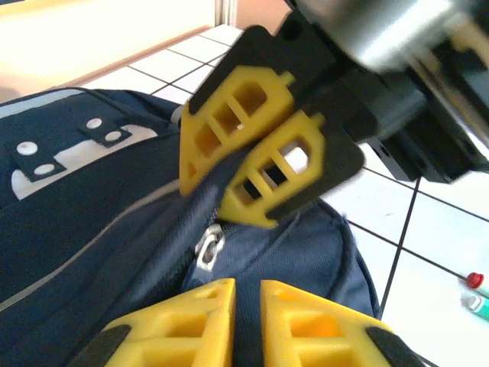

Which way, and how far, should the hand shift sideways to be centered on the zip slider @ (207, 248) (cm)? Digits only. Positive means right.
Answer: -1.3
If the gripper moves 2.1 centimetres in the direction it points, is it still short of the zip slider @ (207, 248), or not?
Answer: no
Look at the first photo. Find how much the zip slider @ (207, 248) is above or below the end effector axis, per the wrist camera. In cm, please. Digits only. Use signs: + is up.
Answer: +1.1
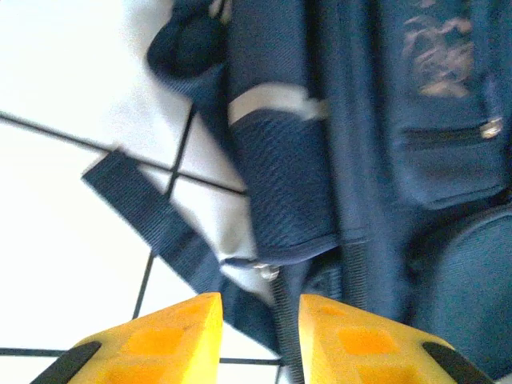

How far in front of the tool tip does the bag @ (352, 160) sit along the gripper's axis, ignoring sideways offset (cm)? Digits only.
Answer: 7.9
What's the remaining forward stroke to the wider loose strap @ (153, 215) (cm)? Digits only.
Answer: 7.2
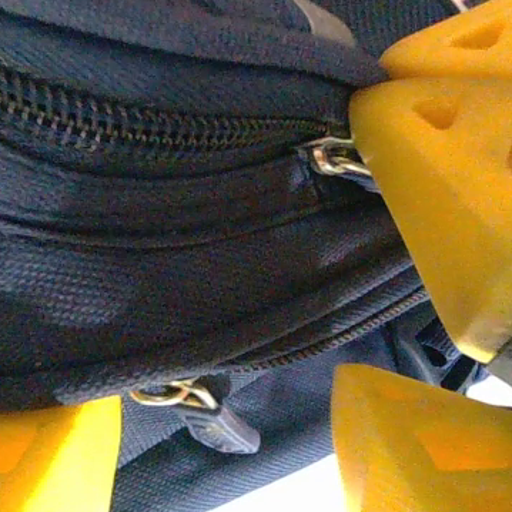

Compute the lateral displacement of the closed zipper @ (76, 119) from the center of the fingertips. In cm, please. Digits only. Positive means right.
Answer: -1.8
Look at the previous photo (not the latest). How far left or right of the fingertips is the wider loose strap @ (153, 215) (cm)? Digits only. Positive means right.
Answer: -5.4
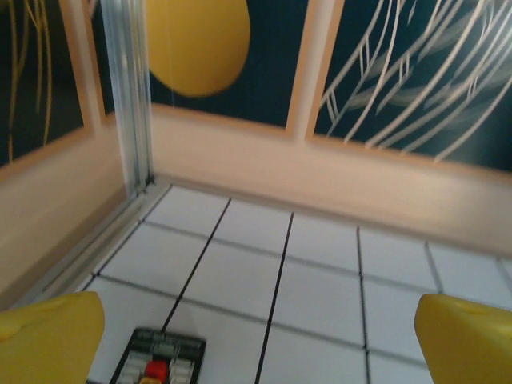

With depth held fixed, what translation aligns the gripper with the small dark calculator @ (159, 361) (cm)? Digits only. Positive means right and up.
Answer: (-8.1, -16.9)
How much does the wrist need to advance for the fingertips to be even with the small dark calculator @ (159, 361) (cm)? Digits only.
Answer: 10.2
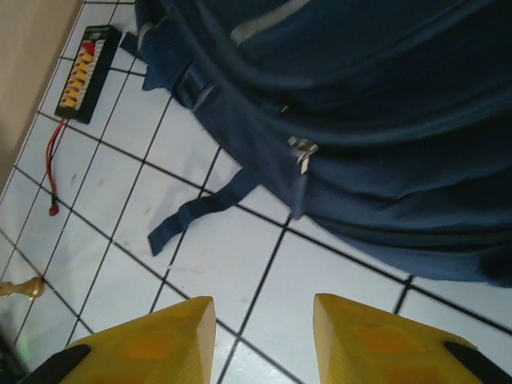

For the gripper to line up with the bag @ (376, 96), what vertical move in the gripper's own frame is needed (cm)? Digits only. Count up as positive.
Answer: +5.1
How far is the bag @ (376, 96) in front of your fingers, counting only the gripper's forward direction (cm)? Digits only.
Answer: 6.7
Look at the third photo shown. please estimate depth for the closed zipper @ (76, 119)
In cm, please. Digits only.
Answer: 6.8
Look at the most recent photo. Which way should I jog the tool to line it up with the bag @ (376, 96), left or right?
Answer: right
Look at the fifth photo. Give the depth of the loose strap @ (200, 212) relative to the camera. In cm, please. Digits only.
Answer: 30.1
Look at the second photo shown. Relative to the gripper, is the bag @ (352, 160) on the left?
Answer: no
